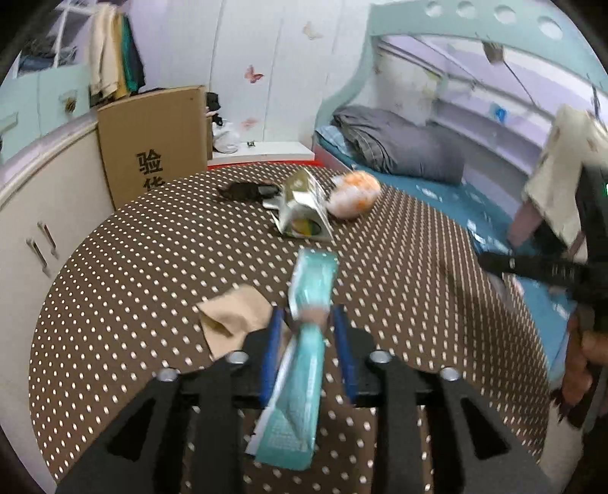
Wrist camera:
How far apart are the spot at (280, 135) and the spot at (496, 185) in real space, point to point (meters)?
1.753 metres
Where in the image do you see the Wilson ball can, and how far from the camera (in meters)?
I don't see any Wilson ball can in this image.
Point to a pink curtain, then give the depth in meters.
This image doesn't seem to have a pink curtain in it.
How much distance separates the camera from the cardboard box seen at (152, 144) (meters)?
0.683 metres
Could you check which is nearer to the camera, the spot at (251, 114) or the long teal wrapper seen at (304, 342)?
The long teal wrapper seen at (304, 342)
